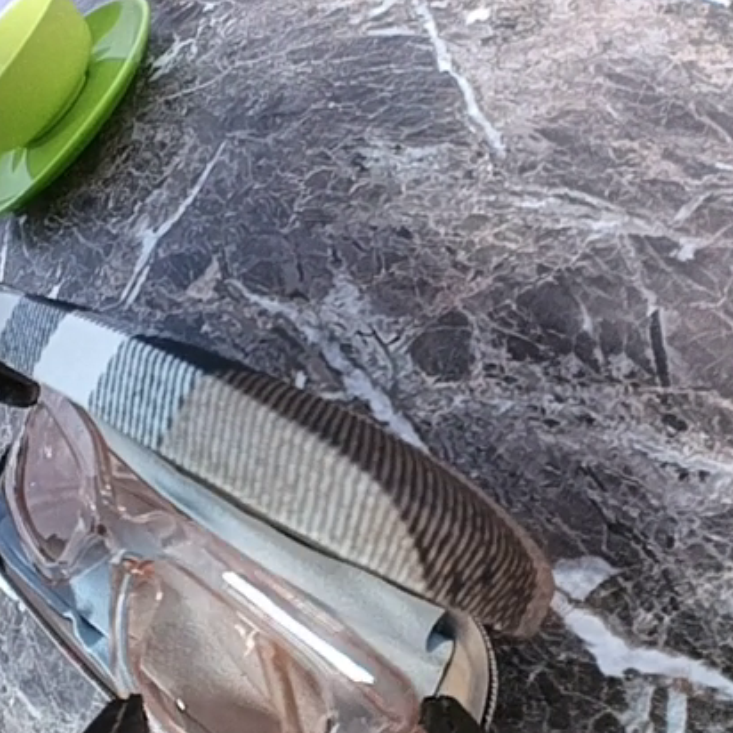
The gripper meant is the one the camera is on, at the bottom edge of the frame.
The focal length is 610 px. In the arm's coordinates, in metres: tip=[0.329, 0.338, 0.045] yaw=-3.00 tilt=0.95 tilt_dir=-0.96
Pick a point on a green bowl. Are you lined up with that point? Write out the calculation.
Green bowl: at (18, 79)
Going straight down, the gripper lands at: (370, 708)
Gap right in the picture ≈ -0.141 m
Gap up in the picture ≈ 0.256 m
Picture right, in the arm's axes = (cos(yaw), sin(yaw)) = (cos(-3.00), sin(-3.00)) = (-0.990, -0.141)
Picture up, in the arm's axes = (-sin(yaw), cos(yaw)) = (0.141, -0.990)
Move = gap right × picture right + gap up × picture up = -0.141 × (-0.990, -0.141) + 0.256 × (0.141, -0.990) = (0.176, -0.234) m
Target = tip + move = (0.329, 0.338) + (0.176, -0.234) = (0.505, 0.104) m
Length of the move = √(0.176² + (-0.234)²) = 0.293 m
Lined up (within 0.02 m)? 0.293 ≥ 0.02, so no
